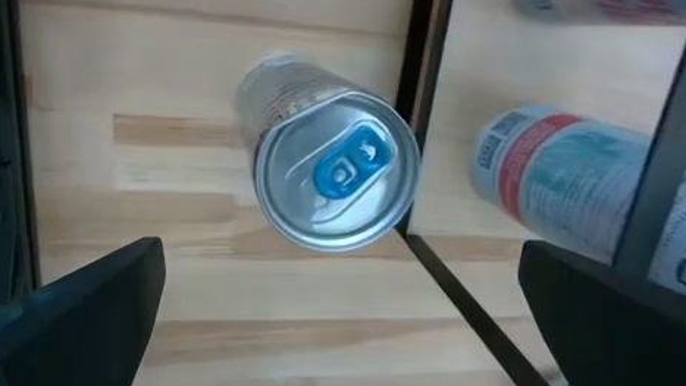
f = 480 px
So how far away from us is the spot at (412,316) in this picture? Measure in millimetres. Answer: Roughly 340 millimetres.
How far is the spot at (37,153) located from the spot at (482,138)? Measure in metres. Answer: Roughly 0.239 metres.
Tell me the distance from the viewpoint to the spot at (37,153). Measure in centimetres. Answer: Roughly 24.6 centimetres.
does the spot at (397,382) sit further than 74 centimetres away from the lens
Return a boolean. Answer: False
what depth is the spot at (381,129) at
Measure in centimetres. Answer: Roughly 14.7 centimetres.
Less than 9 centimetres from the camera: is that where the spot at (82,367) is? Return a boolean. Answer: True
